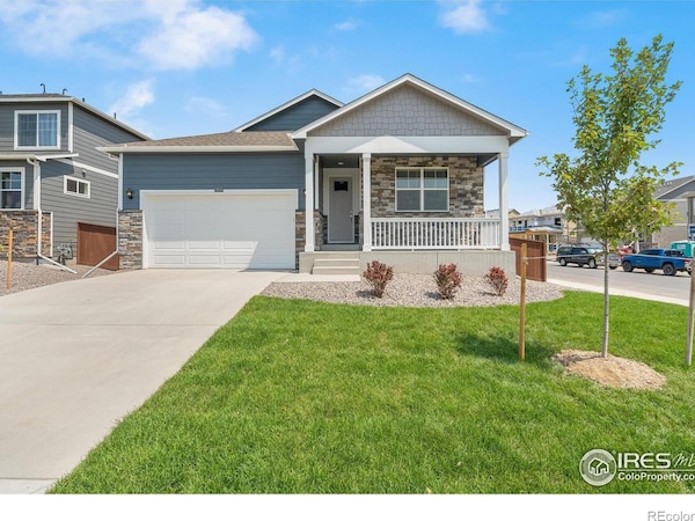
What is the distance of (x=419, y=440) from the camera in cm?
257

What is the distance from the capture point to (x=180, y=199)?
1195 cm

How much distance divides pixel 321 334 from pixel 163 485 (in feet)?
9.78

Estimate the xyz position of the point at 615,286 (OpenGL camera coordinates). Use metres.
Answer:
(9.13, -0.88, -12.49)

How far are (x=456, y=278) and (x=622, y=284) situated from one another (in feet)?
33.1

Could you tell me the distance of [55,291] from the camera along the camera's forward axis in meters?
8.20

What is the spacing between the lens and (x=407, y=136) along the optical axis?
10.7 meters

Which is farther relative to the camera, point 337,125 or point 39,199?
point 39,199

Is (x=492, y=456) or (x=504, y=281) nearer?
(x=492, y=456)

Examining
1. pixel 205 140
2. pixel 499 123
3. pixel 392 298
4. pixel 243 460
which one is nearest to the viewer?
pixel 243 460

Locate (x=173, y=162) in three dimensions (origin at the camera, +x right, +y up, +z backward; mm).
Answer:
(-5539, 3117, -11821)

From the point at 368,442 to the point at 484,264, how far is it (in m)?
8.75

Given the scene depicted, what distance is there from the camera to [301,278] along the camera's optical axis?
9.49 meters

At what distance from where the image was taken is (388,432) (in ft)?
8.74

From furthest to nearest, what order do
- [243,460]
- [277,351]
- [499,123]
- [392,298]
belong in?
[499,123], [392,298], [277,351], [243,460]

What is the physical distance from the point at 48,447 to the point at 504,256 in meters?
10.3

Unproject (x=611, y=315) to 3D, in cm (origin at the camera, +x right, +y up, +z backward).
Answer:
(448, -93, -624)

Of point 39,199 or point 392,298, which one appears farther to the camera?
point 39,199

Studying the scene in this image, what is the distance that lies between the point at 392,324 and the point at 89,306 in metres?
5.53

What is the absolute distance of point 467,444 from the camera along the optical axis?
254 cm

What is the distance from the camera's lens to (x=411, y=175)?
12439 mm

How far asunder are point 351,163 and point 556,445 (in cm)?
1141

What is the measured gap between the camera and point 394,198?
40.8ft
